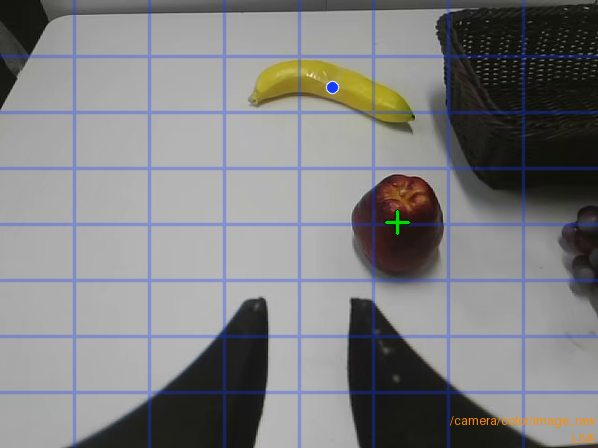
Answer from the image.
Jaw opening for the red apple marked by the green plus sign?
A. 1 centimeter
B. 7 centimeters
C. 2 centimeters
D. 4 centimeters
B. 7 centimeters
